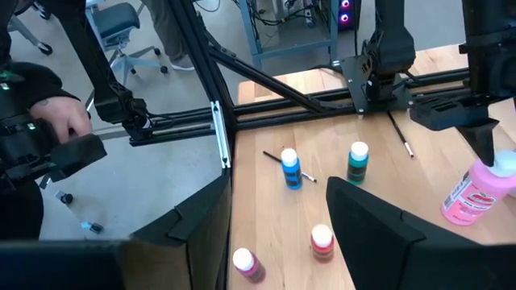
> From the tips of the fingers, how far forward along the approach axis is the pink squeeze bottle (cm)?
19.4 centimeters
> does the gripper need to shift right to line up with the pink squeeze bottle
yes
